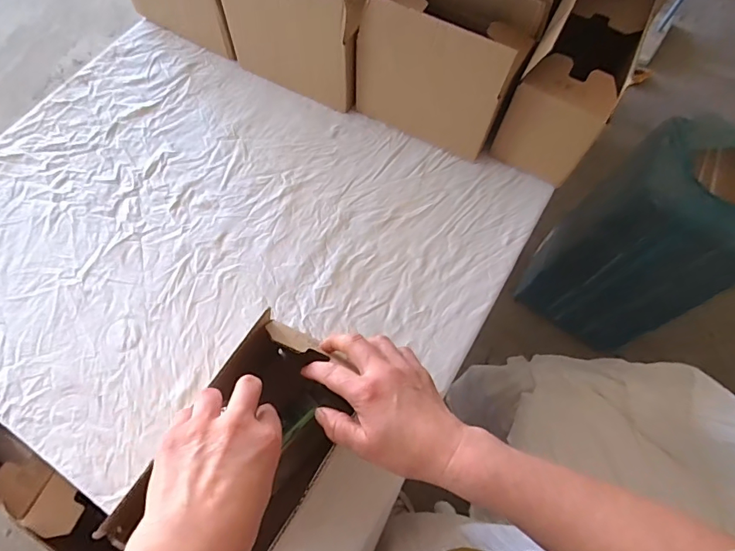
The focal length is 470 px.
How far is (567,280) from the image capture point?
4.081 ft

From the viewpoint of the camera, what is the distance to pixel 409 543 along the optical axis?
2.135 feet

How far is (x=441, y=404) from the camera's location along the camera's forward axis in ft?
1.304

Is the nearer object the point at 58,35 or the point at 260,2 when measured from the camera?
the point at 260,2

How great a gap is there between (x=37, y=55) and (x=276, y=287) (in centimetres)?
175.2

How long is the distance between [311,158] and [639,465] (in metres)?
0.780

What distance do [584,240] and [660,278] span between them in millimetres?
181

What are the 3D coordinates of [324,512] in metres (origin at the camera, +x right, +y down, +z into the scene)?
(-0.052, 0.282, 0.572)

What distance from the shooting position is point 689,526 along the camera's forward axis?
1.044ft

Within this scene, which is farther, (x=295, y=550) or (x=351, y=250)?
(x=351, y=250)

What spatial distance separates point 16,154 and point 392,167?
2.038 ft

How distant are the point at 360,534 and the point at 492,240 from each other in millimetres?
452

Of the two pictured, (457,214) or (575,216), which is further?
(575,216)

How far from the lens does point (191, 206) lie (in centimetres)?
73.4

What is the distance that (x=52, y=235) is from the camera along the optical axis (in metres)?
0.699

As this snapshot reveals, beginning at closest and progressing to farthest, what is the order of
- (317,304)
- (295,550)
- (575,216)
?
1. (295,550)
2. (317,304)
3. (575,216)

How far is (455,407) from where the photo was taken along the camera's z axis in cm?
131.4

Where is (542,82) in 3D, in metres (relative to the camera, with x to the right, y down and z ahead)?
(0.252, -0.280, 0.670)

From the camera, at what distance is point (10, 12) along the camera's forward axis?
1768mm

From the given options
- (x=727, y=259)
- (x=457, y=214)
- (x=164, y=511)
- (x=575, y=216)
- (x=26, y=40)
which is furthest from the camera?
(x=26, y=40)

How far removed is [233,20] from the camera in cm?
75.8

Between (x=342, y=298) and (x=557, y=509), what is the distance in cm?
41.2

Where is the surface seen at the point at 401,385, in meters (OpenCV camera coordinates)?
(0.027, 0.089, 0.386)
